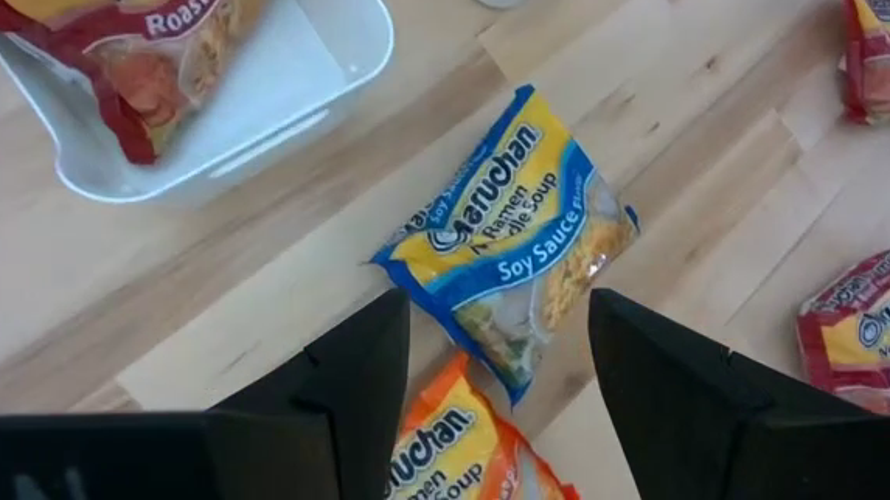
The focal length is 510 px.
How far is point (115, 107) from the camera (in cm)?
22.4
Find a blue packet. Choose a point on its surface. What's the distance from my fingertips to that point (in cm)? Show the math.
Where the fingertips would meet: pixel (500, 314), depth: about 11.0 cm
Blue packet: pixel (507, 244), depth: about 26.5 cm
Ahead = object depth - fingertip depth = 26.5 - 11.0 = 15.5 cm
Right of the fingertips: about 1.8 cm
Down from the fingertips: about -1.0 cm
Distance = sqrt(ahead^2 + right^2 + down^2) = sqrt(15.5^2 + 1.8^2 + (-1.0)^2) = 15.6 cm
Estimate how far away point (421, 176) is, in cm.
29.7
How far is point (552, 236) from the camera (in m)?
0.271
